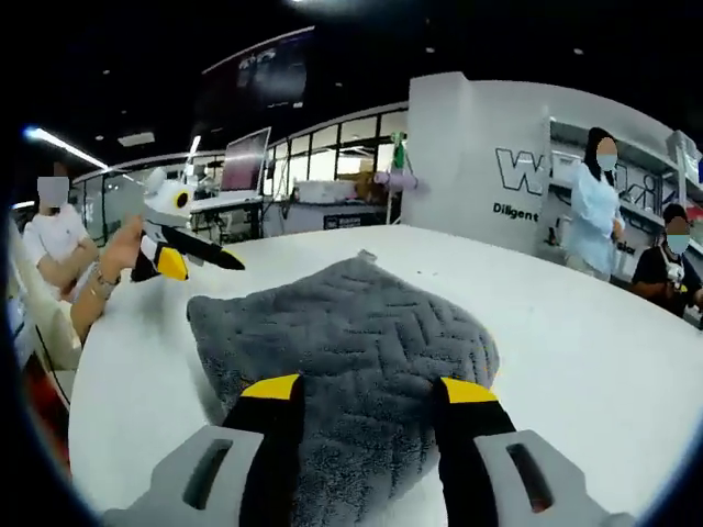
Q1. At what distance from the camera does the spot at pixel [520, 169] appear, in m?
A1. I'd say 1.886 metres.

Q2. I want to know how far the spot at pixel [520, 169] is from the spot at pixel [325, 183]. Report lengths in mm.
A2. Best guess: 2103 millimetres.

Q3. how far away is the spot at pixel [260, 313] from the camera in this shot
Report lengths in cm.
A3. Approximately 16.5 centimetres.

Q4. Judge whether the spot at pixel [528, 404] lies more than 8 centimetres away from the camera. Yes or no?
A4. Yes

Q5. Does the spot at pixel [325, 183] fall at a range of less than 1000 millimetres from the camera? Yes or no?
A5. No

